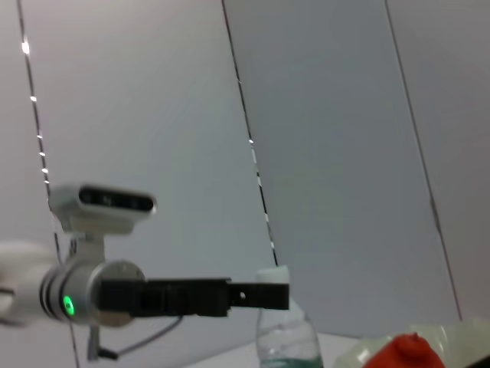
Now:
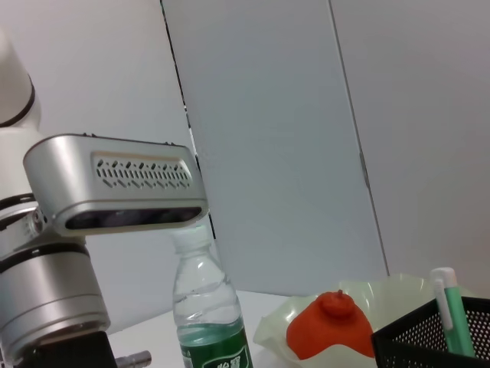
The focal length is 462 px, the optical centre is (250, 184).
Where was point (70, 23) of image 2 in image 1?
[153, 78]
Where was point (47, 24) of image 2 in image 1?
[134, 80]
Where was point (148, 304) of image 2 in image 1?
[217, 340]
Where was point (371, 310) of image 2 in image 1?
[445, 353]
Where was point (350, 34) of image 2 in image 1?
[417, 84]
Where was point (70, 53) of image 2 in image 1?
[152, 104]
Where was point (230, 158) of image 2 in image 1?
[296, 199]
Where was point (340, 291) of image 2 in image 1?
[415, 334]
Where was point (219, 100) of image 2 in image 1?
[286, 145]
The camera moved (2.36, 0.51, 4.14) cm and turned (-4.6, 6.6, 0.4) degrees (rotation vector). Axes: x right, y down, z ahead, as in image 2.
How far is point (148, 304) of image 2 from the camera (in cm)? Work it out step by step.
Same point in image 1: (217, 340)
Lens distortion: small
Without the rotation = (217, 340) rotated by (4.6, -6.6, -0.4) degrees = (165, 302)
Parallax in x = 165 - 148 = 17 px
Pixels from centre = 165 - 250 = -85 px
Depth = (focal length * move right - pixels from centre * move ahead) / parallax = (462 * 2.36 - (-85) * 4.14) / 17 = (1090.32 - (-351.9)) / 17 = 1442.22 / 17 = 84.8 cm
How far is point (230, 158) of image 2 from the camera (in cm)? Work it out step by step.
Same point in image 1: (296, 199)
Lens distortion: small
Without the rotation = (296, 199) rotated by (4.6, -6.6, -0.4) degrees = (243, 162)
Parallax in x = 243 - 230 = 13 px
Pixels from centre = 243 - 250 = -7 px
Depth = (focal length * move right - pixels from centre * move ahead) / parallax = (462 * 2.36 - (-7) * 4.14) / 13 = (1090.32 - (-28.98)) / 13 = 1119.3 / 13 = 86.1 cm
